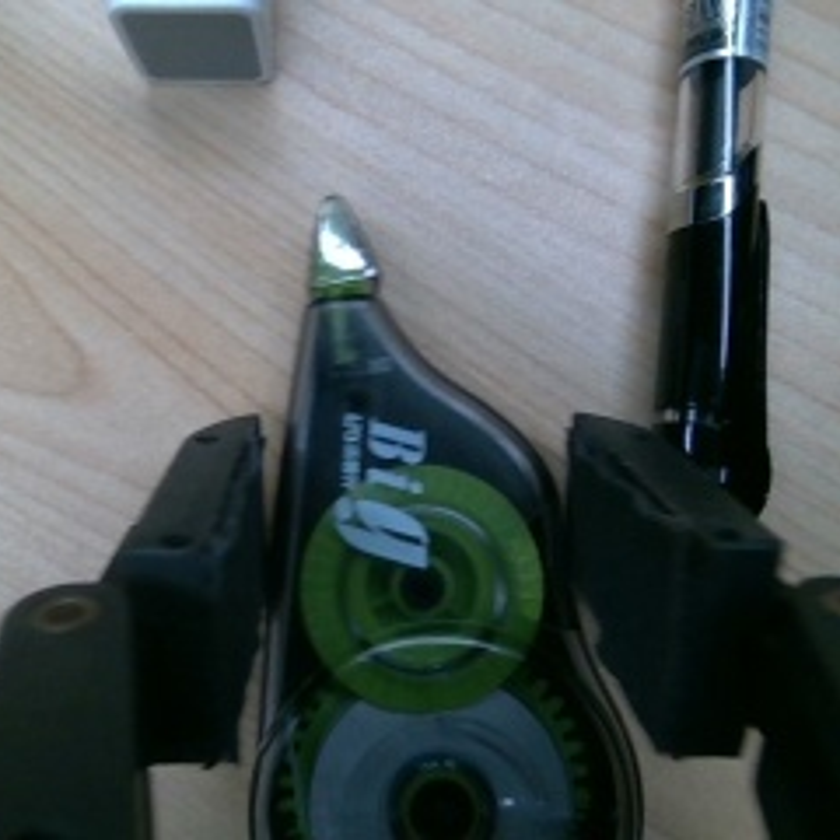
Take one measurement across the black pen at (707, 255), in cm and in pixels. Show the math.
Physical span ≈ 1.3 cm
Edge pixels: (670, 255), (768, 255)
Apparent span = 768 - 670 = 98 px
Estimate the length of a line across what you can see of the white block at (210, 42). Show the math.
Physical span ≈ 2.0 cm
Edge pixels: (124, 42), (274, 42)
Apparent span = 274 - 124 = 150 px
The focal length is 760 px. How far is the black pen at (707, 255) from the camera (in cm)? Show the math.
Depth = focal length * physical span / apparent span = 760 * 1.3 / 98 = 10.1 cm
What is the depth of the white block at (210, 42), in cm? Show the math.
Depth = focal length * physical span / apparent span = 760 * 2.0 / 150 = 10.1 cm
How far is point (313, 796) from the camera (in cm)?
8.0
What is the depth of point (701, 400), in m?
0.106
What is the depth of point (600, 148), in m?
0.115
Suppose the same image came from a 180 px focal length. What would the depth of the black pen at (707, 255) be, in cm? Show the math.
Depth = focal length * physical span / apparent span = 180 * 1.3 / 98 = 2.4 cm
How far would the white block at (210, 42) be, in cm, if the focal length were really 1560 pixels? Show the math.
Depth = focal length * physical span / apparent span = 1560 * 2.0 / 150 = 20.8 cm
